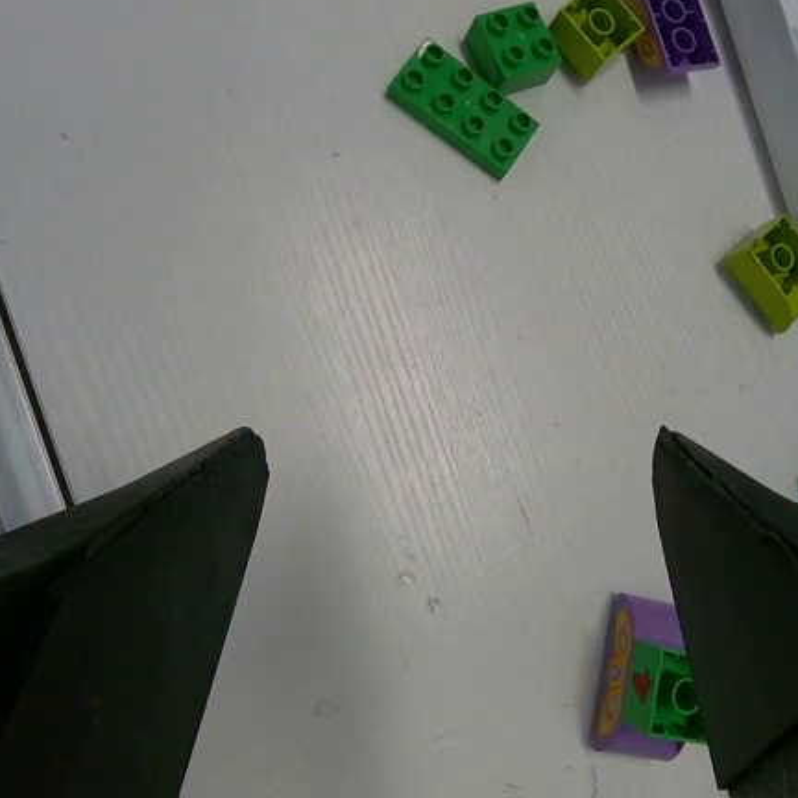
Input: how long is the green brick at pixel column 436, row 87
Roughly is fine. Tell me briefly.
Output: Maybe 63mm.
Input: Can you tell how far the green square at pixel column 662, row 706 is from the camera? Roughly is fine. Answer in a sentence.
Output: The camera is 276mm from the green square at pixel column 662, row 706.
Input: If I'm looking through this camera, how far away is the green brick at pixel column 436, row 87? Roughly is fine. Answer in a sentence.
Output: I'd estimate 318mm.
